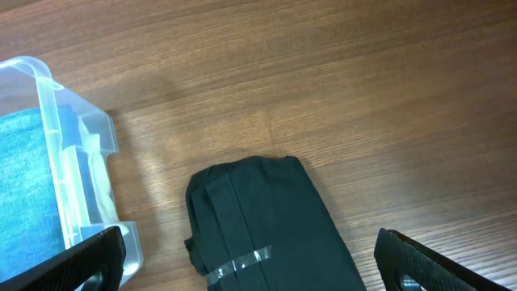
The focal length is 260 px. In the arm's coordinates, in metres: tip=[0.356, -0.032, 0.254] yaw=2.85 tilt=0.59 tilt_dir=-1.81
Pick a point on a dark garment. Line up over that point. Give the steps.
Dark garment: pixel (255, 206)
Where the gripper would land: (263, 203)
Offset right in the image ≈ -0.009 m
Offset up in the image ≈ -0.004 m
Image right, in the arm's axes = (cos(yaw), sin(yaw)) = (cos(2.85), sin(2.85)) = (-0.958, 0.287)
Image up, in the arm's axes = (-sin(yaw), cos(yaw)) = (-0.287, -0.958)
Move = offset right · image right + offset up · image up = -0.009 · (-0.958, 0.287) + (-0.004) · (-0.287, -0.958) = (0.010, 0.001) m
Target = tip + move = (0.356, -0.032) + (0.010, 0.001) = (0.366, -0.031) m
Distance to move = √(0.010² + 0.001²) = 0.010 m
Lined up before moving (within 0.02 m)? 0.010 < 0.02, so yes
